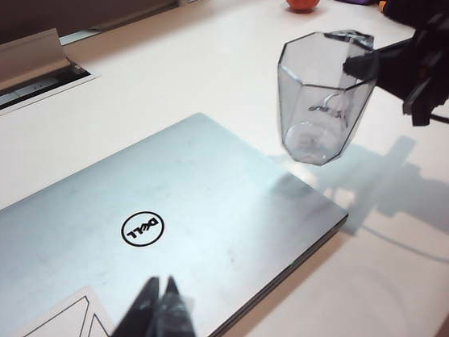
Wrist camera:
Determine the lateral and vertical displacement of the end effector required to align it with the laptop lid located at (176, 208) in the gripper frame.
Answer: The gripper should go 0.6 inches to the left and 5.9 inches down.
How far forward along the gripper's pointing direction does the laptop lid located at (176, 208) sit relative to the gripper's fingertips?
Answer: 8.6 inches in the pointing direction.
